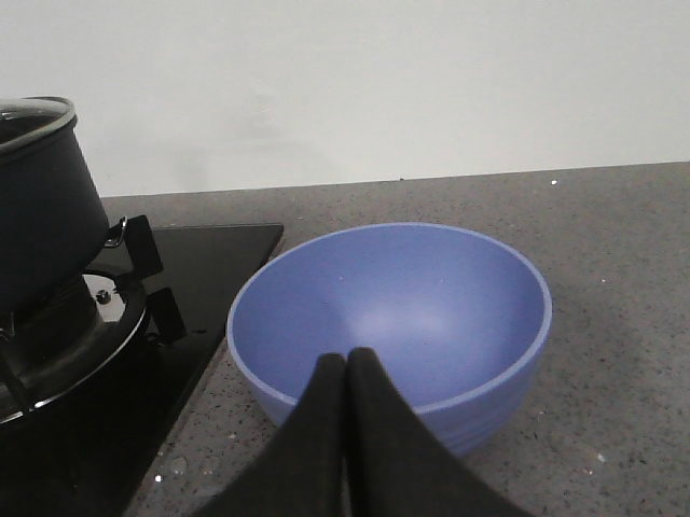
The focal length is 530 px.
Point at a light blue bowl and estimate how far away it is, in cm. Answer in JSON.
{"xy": [451, 307], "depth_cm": 30.7}
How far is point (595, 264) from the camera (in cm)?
38.1
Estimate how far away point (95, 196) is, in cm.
35.0
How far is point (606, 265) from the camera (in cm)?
37.8
